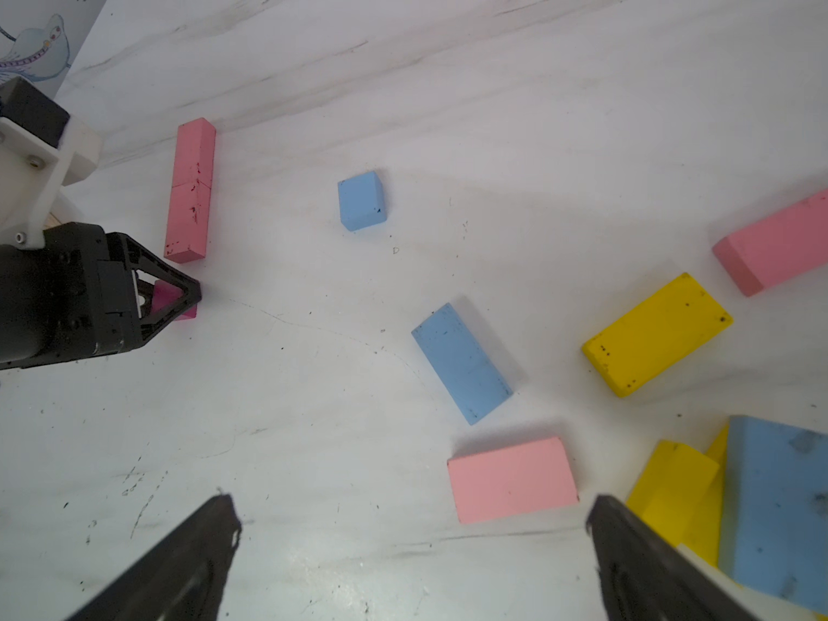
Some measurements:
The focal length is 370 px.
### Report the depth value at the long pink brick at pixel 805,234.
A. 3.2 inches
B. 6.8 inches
B

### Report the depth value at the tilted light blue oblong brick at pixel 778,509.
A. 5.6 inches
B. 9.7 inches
A

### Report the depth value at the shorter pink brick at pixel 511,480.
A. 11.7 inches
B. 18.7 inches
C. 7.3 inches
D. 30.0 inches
C

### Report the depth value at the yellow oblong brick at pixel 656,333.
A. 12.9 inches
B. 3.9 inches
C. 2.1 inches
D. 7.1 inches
D

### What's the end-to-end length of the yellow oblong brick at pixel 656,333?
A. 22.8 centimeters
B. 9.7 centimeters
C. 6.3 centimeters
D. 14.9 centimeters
C

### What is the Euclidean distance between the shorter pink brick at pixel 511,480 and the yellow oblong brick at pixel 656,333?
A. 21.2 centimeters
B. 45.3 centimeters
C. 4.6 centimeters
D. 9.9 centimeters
D

